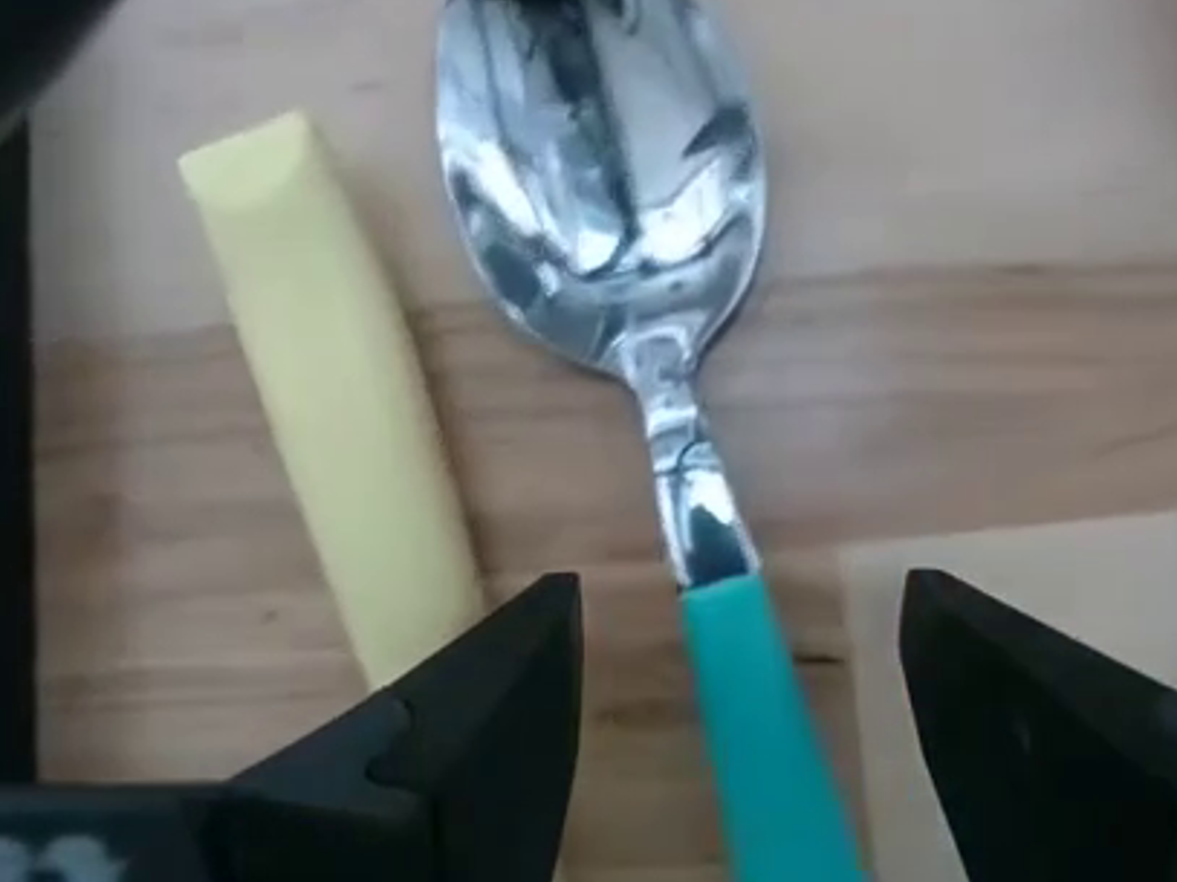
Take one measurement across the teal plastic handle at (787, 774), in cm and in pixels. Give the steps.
Actual size ≈ 1.3 cm
Endpoints: (719, 792), (828, 764)
Size in the image = √((828 - 719)² + (792 - 764)²) = 113 px
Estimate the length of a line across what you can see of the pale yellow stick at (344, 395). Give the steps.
Actual size ≈ 2.0 cm
Endpoints: (269, 422), (416, 371)
Size in the image = √((416 - 269)² + (422 - 371)²) = 156 px
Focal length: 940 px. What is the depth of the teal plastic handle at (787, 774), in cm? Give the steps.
Depth = focal length · actual size / size in the image = 940 · 1.3 / 113 = 10.8 cm
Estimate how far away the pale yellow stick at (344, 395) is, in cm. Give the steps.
Depth = focal length · actual size / size in the image = 940 · 2.0 / 156 = 12.1 cm
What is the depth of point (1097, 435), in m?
0.120
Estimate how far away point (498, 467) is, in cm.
12.3
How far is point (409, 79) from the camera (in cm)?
13.2
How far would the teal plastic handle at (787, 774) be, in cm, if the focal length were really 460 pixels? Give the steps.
Depth = focal length · actual size / size in the image = 460 · 1.3 / 113 = 5.3 cm
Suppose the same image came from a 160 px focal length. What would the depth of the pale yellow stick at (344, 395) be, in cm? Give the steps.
Depth = focal length · actual size / size in the image = 160 · 2.0 / 156 = 2.1 cm
